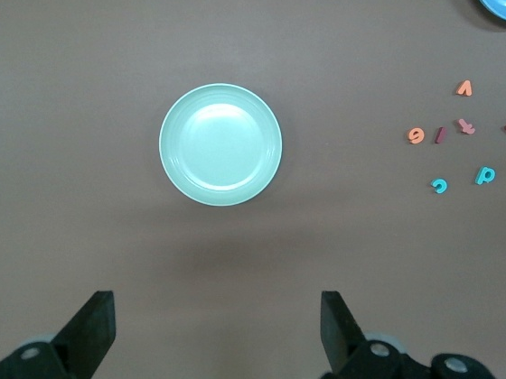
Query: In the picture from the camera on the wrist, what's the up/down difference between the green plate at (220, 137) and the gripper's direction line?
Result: Jog 0.073 m up.
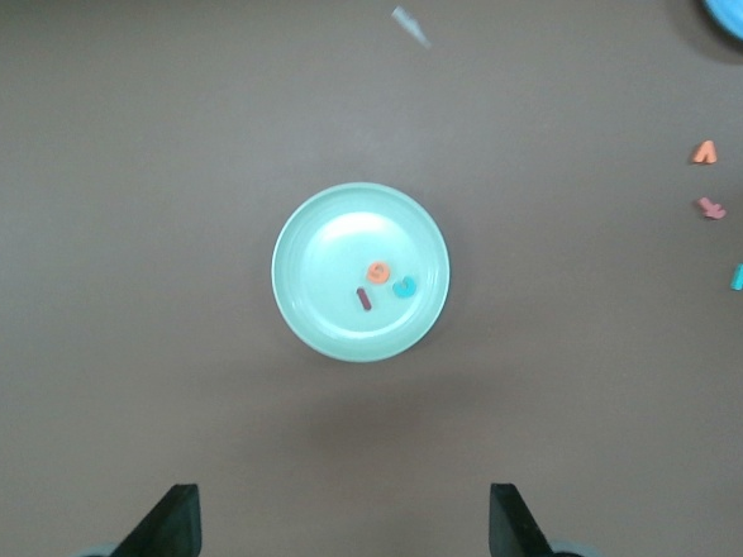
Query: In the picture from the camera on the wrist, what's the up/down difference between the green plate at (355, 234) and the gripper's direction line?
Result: Jog 0.112 m up.
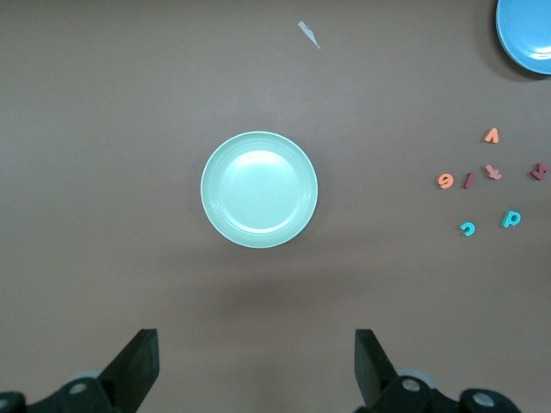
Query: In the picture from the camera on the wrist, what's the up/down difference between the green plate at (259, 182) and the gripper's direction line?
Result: Jog 0.073 m up.
